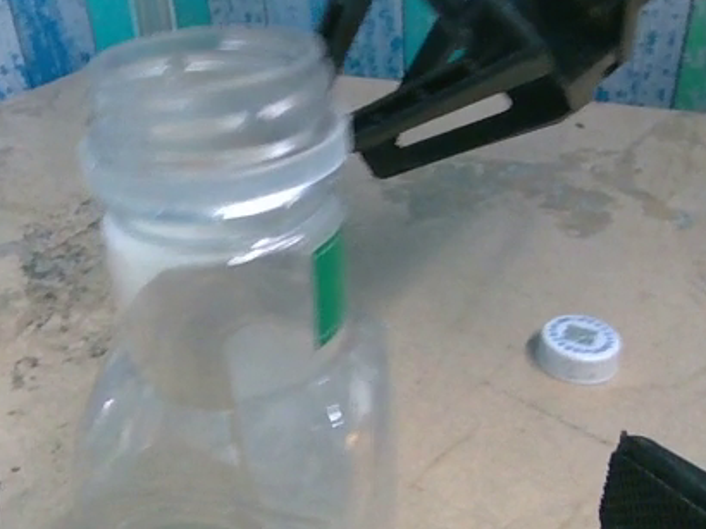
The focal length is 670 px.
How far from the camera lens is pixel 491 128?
0.880 ft

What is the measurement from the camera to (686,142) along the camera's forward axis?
0.473 metres

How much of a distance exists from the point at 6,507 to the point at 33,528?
0.015 metres

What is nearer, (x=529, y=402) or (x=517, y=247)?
(x=529, y=402)

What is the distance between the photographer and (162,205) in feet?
0.291

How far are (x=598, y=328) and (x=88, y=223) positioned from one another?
28.8 cm

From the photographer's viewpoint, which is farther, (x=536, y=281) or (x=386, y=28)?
(x=386, y=28)

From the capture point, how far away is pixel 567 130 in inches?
19.69

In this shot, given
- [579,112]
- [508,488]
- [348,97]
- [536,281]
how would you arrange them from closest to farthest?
[508,488] < [536,281] < [579,112] < [348,97]

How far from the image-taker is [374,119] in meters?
0.188

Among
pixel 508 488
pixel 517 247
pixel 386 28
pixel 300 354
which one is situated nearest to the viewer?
pixel 300 354

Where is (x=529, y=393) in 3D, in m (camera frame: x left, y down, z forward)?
(-0.067, 0.049, 0.266)

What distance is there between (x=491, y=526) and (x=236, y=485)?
0.132 m

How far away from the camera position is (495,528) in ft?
0.706

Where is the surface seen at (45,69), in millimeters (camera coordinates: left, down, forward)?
(322, -204, 672)

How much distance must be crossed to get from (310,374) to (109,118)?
0.051 metres

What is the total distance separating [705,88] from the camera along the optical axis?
0.568 metres

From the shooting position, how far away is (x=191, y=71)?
89mm

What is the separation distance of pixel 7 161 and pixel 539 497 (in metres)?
0.440

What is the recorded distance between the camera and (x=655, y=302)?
0.316m

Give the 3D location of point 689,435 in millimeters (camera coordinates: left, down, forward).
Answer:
(-117, 60, 247)

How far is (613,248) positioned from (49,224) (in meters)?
0.321
